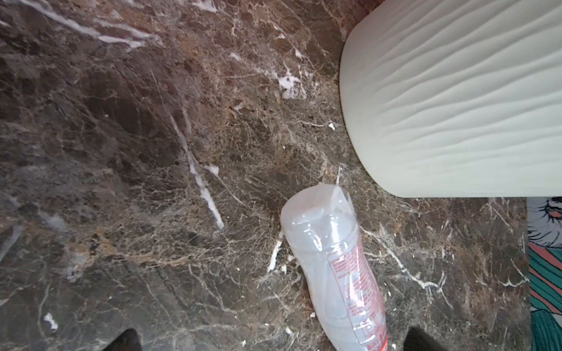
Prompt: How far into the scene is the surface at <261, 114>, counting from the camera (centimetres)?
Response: ~23.5 centimetres.

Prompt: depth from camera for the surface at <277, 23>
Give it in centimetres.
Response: ~26.1 centimetres.

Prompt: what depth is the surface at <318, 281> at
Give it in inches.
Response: ~7.5 inches.

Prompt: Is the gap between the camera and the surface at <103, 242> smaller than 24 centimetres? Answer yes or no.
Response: Yes.

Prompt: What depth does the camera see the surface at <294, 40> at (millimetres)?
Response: ~271 millimetres.

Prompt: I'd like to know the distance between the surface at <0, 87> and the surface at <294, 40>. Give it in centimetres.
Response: ~22.3 centimetres.

